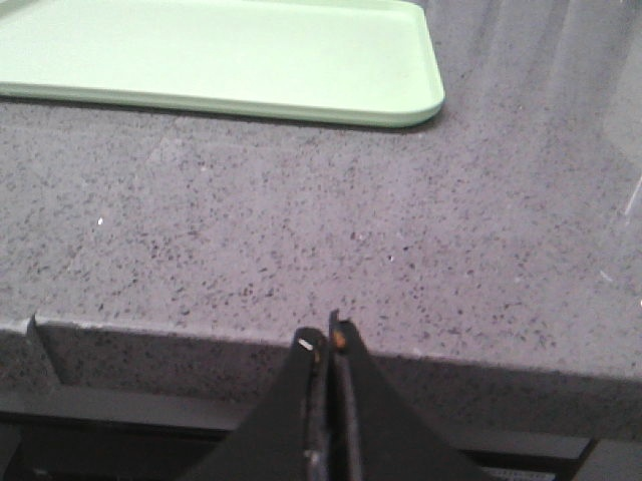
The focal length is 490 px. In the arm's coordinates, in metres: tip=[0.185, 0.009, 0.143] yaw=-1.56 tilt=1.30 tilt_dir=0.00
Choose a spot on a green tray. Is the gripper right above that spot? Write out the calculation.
Green tray: at (220, 56)
Where the gripper would land: (329, 456)
Gap right in the picture ~ -0.077 m
Gap up in the picture ~ 0.305 m
Picture right, in the arm's axes = (cos(yaw), sin(yaw)) = (cos(-1.56), sin(-1.56)) = (0.011, -1.000)
Picture up, in the arm's axes = (-sin(yaw), cos(yaw)) = (1.000, 0.011)
Move = gap right * picture right + gap up * picture up = -0.077 * (0.011, -1.000) + 0.305 * (1.000, 0.011) = (0.304, 0.080) m
New position = tip + move = (0.185, 0.009) + (0.304, 0.080) = (0.489, 0.089) m
Distance to move = sqrt(0.304**2 + 0.080**2) = 0.314 m
Lined up (within 0.02 m)? 0.314 >= 0.02, so no
